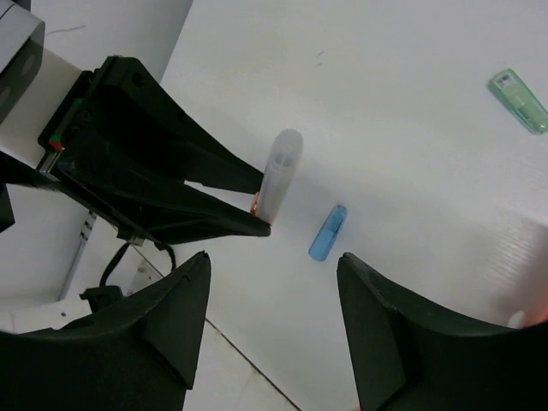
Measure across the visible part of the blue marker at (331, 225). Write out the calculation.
True size ≈ 8.8 cm
Edges: (314, 259), (342, 204)
Size in the image = √((342 − 314)² + (259 − 204)²) = 62 px
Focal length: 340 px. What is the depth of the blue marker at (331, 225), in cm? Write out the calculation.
Depth = focal length × true size / size in the image = 340 × 8.8 / 62 = 48.3 cm
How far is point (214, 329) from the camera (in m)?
0.58
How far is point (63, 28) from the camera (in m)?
0.61
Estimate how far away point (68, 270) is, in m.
0.87
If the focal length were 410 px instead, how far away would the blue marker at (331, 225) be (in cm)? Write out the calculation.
Depth = focal length × true size / size in the image = 410 × 8.8 / 62 = 58.2 cm
